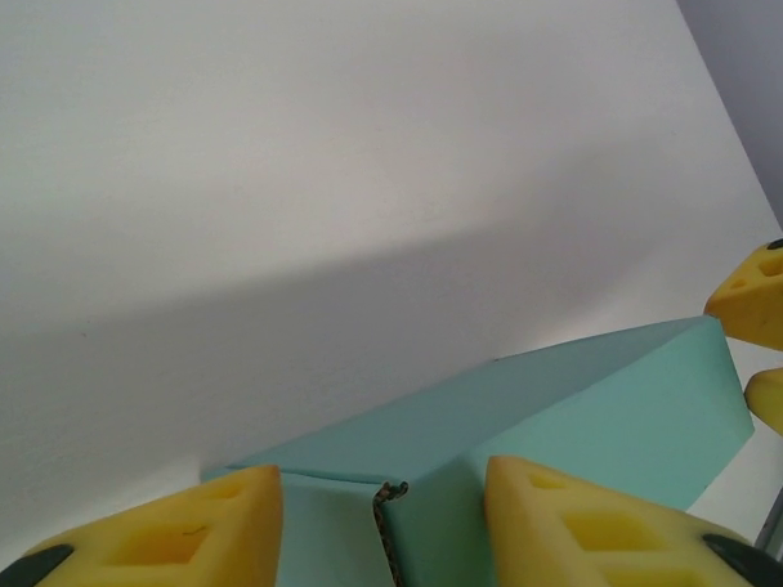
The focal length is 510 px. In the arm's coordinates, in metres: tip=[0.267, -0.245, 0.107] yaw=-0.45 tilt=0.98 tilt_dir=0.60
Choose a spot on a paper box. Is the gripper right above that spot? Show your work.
Paper box: at (635, 411)
Going straight down, the gripper lands at: (377, 489)
Gap right in the image ≈ 0.080 m
Gap up in the image ≈ 0.020 m
Image right, in the arm's axes = (cos(yaw), sin(yaw)) = (cos(-0.45), sin(-0.45)) = (0.900, -0.435)
Image up, in the arm's axes = (-sin(yaw), cos(yaw)) = (0.435, 0.900)
Move = gap right × image right + gap up × image up = 0.080 × (0.900, -0.435) + 0.020 × (0.435, 0.900) = (0.081, -0.017) m
Target = tip + move = (0.267, -0.245) + (0.081, -0.017) = (0.348, -0.262) m
Distance to move = √(0.081² + (-0.017)²) = 0.083 m
Lined up (within 0.02 m)? 0.083 ≥ 0.02, so no
